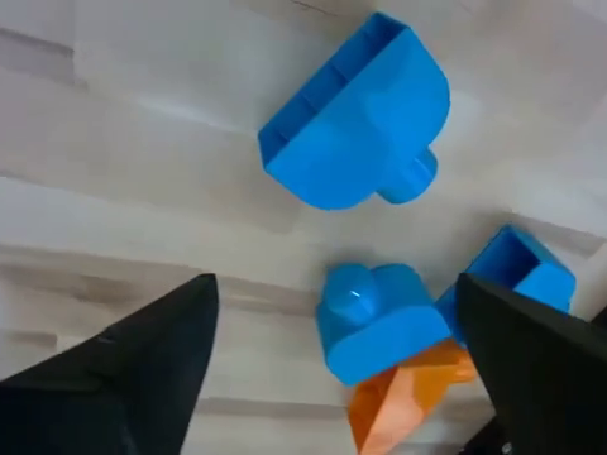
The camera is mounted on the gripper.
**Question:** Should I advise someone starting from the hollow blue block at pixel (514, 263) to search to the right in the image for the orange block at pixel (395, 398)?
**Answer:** No.

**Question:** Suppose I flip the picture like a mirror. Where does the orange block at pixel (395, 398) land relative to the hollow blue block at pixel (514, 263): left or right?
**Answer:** Right.

